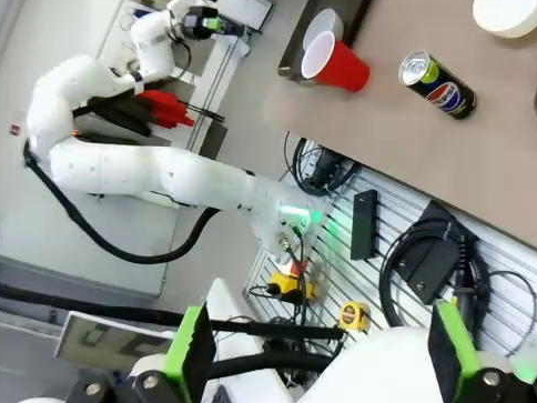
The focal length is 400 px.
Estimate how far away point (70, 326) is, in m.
0.981
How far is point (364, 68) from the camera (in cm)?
77.0
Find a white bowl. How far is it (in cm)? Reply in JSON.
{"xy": [509, 2], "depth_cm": 45.0}
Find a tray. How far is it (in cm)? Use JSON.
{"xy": [351, 4], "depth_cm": 93.7}
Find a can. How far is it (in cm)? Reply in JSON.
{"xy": [423, 73], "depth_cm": 46.6}
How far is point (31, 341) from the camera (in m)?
2.890
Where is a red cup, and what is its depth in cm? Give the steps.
Position in the image: (328, 62)
Endpoints: (320, 83), (350, 50)
Size in pixels = sqrt((350 - 320)^2 + (83 - 50)^2) = 45 px
Real size ≈ 8.7 cm
Distance = focal length * real size / size in pixels = 400 * 8.7 / 45 = 77.3 cm
